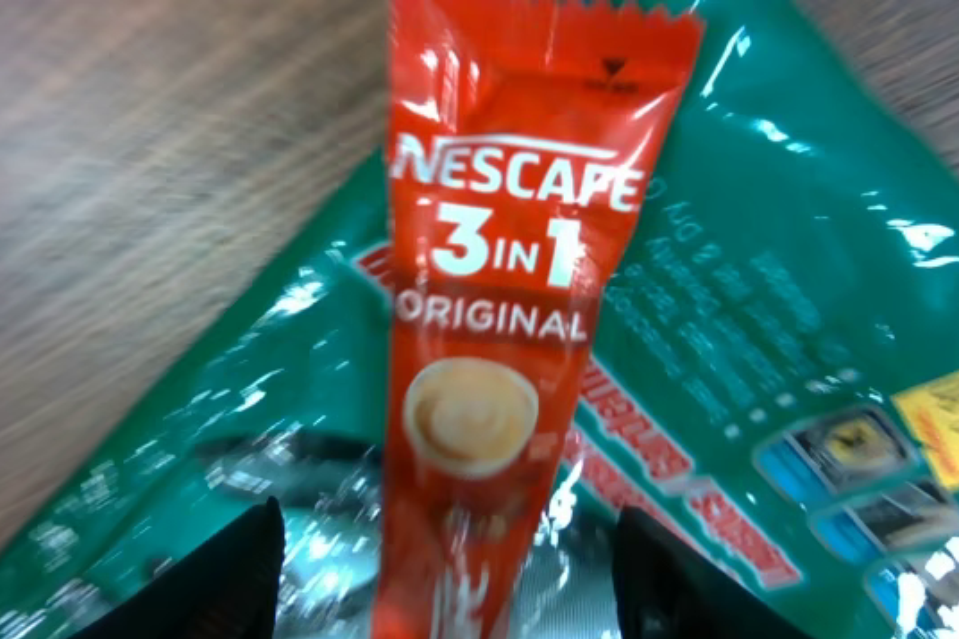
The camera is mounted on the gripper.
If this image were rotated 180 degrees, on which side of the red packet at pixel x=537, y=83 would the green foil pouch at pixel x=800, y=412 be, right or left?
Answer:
left
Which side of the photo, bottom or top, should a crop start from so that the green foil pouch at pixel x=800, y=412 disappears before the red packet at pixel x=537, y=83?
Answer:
bottom
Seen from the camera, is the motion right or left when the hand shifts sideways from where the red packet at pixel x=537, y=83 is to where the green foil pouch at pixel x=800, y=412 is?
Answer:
right
